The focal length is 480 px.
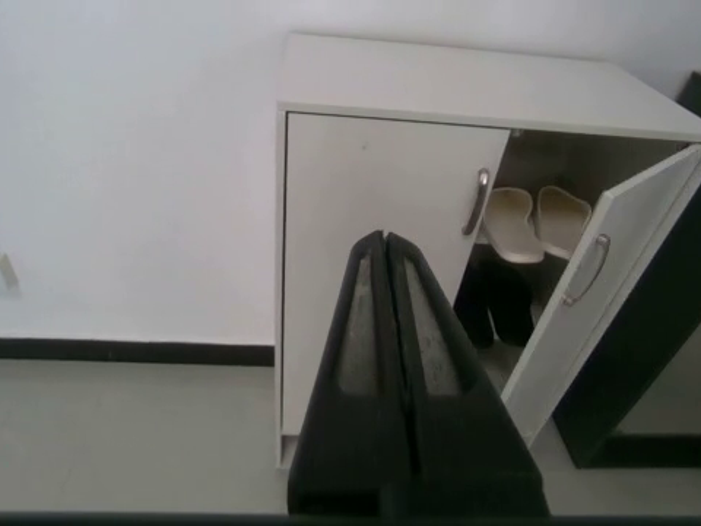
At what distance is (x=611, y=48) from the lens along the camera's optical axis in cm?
69.5

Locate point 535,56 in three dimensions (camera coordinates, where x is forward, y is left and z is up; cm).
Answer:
(68.2, -26.3, 29.5)

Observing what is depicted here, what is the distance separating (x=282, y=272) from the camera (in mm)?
561

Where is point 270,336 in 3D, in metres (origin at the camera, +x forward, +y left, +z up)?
(1.015, 0.172, -0.158)

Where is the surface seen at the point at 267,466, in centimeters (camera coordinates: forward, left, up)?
(90.9, 16.1, -39.4)

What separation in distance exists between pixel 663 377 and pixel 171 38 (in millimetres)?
904

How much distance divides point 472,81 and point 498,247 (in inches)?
8.24

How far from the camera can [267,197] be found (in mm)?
798

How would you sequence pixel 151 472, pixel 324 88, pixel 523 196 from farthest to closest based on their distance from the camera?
pixel 151 472
pixel 523 196
pixel 324 88

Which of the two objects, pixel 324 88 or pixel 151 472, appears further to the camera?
pixel 151 472

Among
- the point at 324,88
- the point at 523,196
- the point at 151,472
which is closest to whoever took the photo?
the point at 324,88

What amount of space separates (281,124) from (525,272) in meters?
0.61

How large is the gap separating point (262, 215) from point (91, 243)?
0.31 metres

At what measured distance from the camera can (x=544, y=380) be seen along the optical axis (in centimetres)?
64.6

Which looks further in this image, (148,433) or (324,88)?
(148,433)

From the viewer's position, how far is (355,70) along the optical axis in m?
0.54

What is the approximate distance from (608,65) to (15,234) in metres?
0.99

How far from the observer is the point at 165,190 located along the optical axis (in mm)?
782

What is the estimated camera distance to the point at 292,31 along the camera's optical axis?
648mm

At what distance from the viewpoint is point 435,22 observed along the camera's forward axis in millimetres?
656

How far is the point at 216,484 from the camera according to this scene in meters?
0.87

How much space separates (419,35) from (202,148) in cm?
36.3
